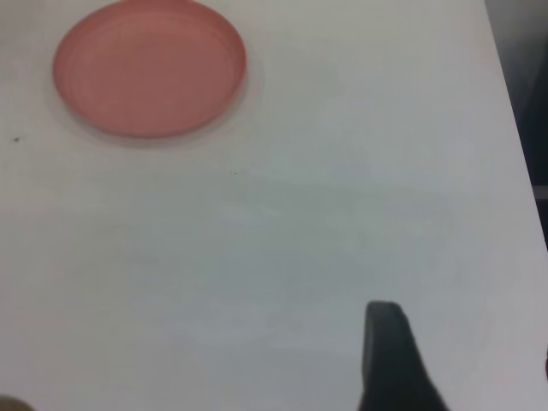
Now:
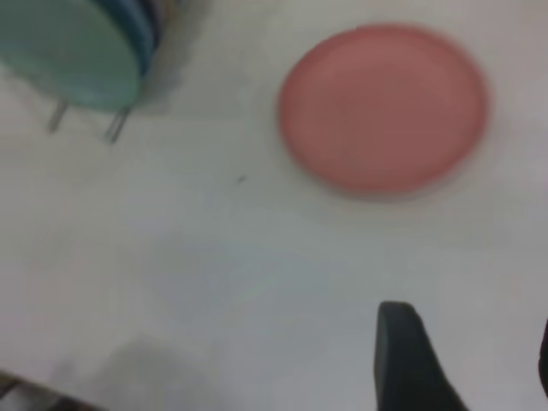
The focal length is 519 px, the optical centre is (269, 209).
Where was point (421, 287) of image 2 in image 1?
[209, 209]
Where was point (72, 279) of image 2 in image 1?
out of view
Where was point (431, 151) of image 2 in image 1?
[209, 102]
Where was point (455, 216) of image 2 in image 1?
[233, 152]
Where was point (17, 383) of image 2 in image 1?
out of view
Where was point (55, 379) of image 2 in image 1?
out of view
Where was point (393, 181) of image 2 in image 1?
[179, 128]
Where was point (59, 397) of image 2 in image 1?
out of view
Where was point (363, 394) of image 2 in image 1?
[163, 304]
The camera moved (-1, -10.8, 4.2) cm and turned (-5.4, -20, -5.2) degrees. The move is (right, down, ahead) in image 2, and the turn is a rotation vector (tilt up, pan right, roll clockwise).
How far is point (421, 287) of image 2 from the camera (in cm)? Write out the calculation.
Match in image 1: (209, 209)
Lens distortion: small
With the camera's turn undone = (209, 209) rotated by (5.4, 20, 5.2) degrees = (395, 162)
Parallax in y = 162 - 287 = -125 px
Pixels from centre = 162 - 209 = -47 px
Depth = (focal length * move down - pixels from centre * move ahead) / parallax = (519 * (-10.8) - (-47) * 4.2) / (-125) = (-5605.2 - (-197.4)) / (-125) = -5407.8 / (-125) = 43.3 cm
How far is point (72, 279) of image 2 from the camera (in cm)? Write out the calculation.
Match in image 1: out of view, so can't triangulate
Depth by eye ~ 51.5 cm
